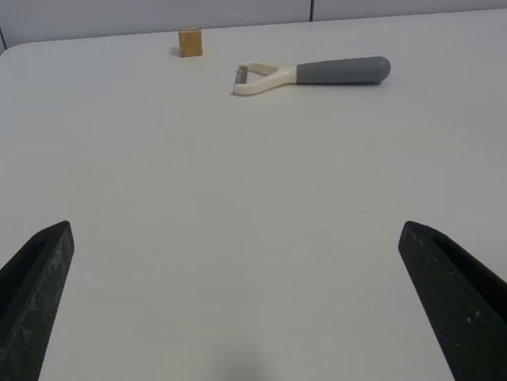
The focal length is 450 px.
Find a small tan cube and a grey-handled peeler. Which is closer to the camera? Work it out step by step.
Small tan cube: at (188, 34), depth ≈ 49.1 cm
Grey-handled peeler: at (361, 70), depth ≈ 40.0 cm
Compare the depths: 40.0 < 49.1
Closer to the camera: grey-handled peeler
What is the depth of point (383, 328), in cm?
21.0
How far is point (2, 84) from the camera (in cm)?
48.2
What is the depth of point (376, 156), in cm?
32.0
